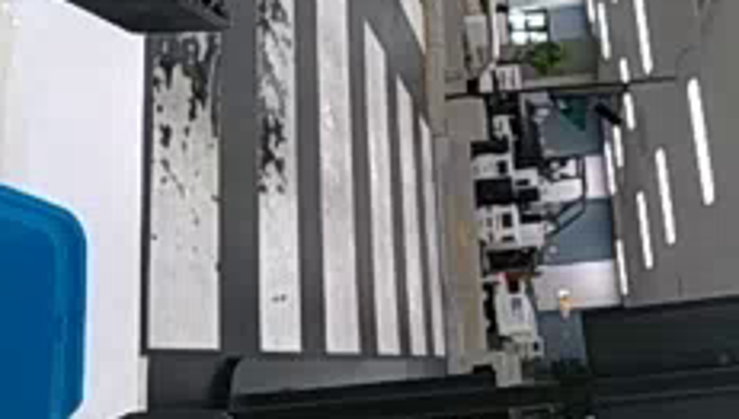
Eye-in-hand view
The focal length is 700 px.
How far from the camera would you say the spot at x=267, y=206 is?
Roughly 2.88 m.

The spot at x=337, y=404 closer than 1 m to the lens?
No.

What distance is there between the spot at x=427, y=251 and the spot at x=267, y=206?
Roughly 3.46 m.

what depth is the spot at x=369, y=244 at
Roughly 4.28 m.

